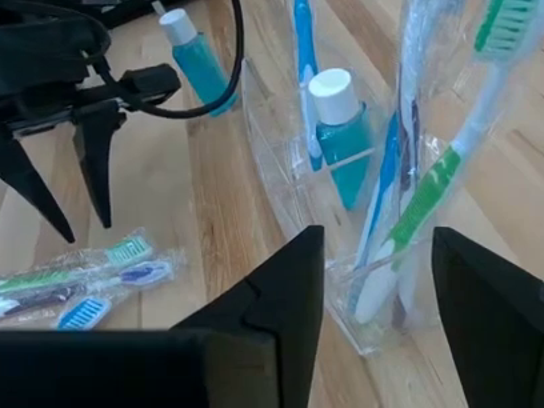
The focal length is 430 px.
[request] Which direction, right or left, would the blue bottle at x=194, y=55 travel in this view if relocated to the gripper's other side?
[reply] right
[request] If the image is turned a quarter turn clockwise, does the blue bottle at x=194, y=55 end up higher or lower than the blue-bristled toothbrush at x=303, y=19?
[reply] higher
